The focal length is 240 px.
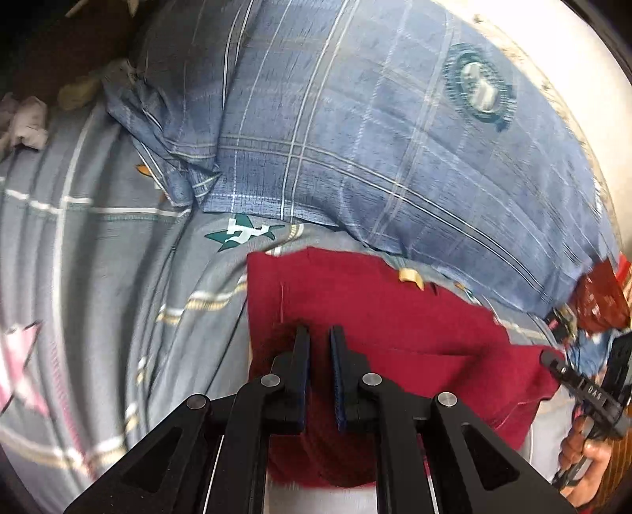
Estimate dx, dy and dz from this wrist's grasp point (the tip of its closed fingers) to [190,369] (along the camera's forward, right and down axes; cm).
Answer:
(6.5, -11.7, 5.9)

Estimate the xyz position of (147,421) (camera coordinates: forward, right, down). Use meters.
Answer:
(0.144, -0.145, 0.130)

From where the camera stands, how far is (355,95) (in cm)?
28.4

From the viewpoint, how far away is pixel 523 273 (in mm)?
415

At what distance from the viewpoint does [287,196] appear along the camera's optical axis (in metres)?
0.350

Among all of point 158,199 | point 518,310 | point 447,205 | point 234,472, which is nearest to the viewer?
point 234,472

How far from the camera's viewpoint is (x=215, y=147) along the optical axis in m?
0.298

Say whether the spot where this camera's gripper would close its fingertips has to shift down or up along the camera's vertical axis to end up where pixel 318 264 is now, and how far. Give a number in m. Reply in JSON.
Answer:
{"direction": "up", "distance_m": 0.040}

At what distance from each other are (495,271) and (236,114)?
0.545m

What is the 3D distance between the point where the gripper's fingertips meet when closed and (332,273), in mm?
175

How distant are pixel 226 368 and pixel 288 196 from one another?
24.6 centimetres

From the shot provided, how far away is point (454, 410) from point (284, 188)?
13.22 inches

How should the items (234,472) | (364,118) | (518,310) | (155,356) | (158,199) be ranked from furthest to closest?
(518,310)
(364,118)
(158,199)
(155,356)
(234,472)

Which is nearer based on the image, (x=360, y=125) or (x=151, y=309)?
(x=151, y=309)

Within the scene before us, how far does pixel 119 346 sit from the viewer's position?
0.169 meters

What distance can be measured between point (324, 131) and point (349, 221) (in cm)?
14.1

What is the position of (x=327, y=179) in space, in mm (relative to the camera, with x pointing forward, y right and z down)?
(335, 14, -125)

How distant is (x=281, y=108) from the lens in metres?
0.289

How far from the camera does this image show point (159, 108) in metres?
0.238

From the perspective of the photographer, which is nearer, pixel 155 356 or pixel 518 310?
pixel 155 356

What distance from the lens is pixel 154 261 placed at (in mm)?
244

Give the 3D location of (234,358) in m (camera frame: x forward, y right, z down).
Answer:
(0.217, -0.079, 0.086)

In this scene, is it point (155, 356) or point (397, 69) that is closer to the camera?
point (155, 356)

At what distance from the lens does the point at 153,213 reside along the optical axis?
250 millimetres

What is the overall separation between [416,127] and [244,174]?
0.263 m

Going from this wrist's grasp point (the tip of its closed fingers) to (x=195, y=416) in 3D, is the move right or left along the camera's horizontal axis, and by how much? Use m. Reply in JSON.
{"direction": "left", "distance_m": 0.037}

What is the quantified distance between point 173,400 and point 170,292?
4.50 inches
